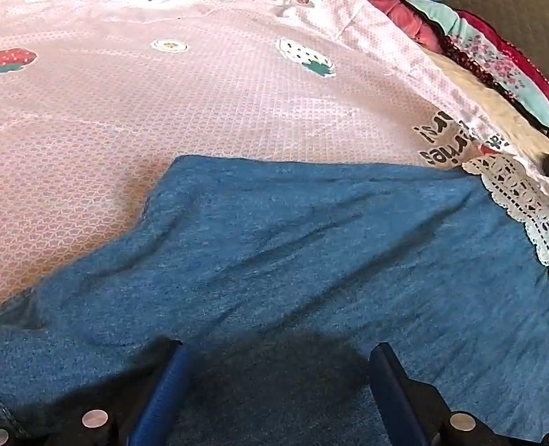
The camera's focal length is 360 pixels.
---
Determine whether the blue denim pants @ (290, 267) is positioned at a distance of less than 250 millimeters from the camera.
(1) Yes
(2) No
(1) Yes
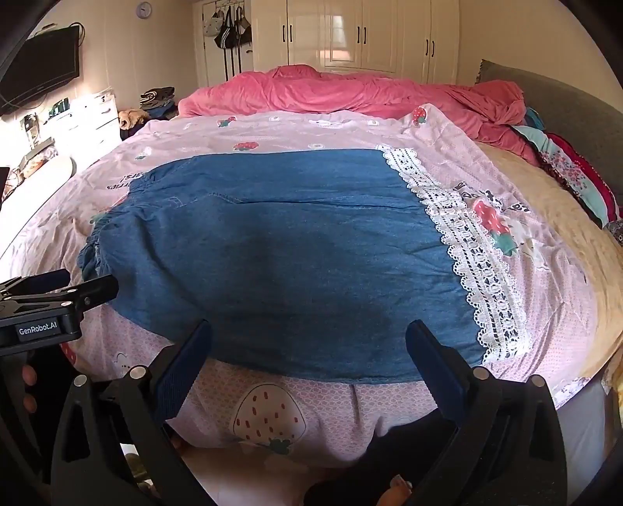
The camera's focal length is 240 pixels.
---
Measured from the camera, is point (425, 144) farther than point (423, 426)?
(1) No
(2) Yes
(2) Yes
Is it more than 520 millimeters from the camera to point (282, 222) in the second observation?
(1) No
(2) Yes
(1) No
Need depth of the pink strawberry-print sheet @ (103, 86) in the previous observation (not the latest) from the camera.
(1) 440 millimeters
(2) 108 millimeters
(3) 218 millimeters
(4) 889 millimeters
(3) 218 millimeters
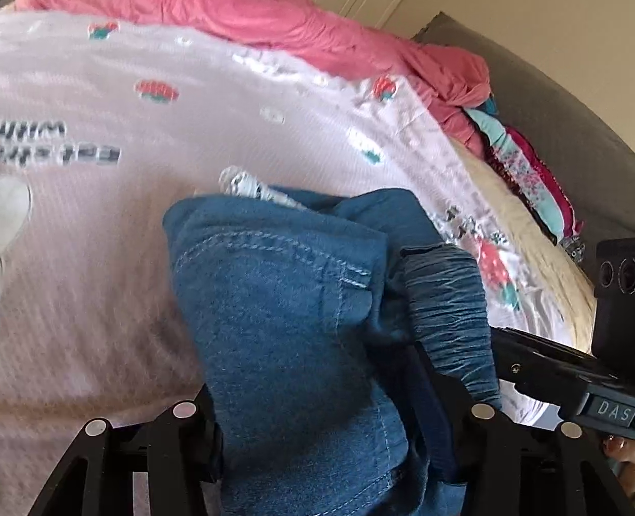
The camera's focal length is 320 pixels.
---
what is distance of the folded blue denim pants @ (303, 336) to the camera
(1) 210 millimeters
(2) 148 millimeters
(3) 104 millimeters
(3) 104 millimeters
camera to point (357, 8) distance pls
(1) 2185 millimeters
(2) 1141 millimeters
(1) 2185 millimeters
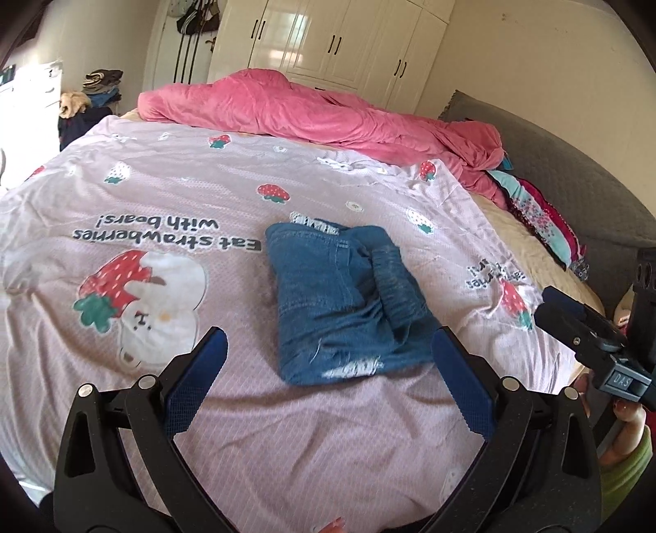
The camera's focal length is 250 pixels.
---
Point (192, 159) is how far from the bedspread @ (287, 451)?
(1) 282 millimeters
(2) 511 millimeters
(2) 511 millimeters
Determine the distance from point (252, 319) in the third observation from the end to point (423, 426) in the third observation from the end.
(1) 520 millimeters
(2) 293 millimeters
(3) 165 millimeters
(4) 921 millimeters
(3) 165 millimeters
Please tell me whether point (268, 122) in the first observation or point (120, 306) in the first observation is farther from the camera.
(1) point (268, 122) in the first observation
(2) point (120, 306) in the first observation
(1) point (268, 122) in the first observation
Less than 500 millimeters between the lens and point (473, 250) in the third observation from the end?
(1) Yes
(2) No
(1) Yes
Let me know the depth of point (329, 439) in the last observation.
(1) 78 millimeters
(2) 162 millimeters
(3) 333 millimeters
(2) 162 millimeters
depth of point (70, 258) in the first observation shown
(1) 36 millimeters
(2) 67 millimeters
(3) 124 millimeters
(3) 124 millimeters
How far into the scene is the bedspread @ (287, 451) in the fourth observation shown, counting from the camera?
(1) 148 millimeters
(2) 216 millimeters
(1) 148 millimeters
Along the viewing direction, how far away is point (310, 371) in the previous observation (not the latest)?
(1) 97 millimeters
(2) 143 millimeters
(1) 97 millimeters
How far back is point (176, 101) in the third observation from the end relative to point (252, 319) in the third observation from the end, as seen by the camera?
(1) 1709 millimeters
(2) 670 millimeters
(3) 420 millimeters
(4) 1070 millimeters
(1) 1709 millimeters
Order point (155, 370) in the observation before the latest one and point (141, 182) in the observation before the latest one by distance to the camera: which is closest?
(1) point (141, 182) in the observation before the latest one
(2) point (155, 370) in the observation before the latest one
(2) point (155, 370) in the observation before the latest one
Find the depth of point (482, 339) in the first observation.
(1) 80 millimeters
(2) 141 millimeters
(2) 141 millimeters
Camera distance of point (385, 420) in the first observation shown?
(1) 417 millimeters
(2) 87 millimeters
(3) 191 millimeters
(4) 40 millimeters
(2) 87 millimeters
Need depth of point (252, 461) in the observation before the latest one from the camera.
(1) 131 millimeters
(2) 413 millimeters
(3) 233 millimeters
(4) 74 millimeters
(4) 74 millimeters
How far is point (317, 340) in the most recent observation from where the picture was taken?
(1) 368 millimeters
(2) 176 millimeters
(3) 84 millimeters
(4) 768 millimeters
(2) 176 millimeters
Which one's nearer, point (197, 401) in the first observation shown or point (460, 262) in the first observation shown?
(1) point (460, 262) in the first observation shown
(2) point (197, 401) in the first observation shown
(2) point (197, 401) in the first observation shown
